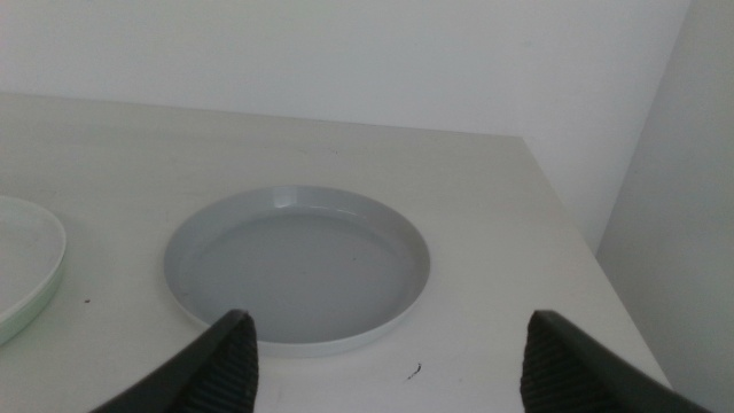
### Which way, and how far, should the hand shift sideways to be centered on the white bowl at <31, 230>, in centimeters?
left 26.5 cm

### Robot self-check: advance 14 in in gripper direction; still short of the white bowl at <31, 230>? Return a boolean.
false

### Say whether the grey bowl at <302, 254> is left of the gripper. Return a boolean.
true

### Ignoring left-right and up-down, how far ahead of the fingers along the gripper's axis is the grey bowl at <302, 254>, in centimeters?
26.7 cm

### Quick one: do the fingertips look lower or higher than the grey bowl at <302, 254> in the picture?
lower

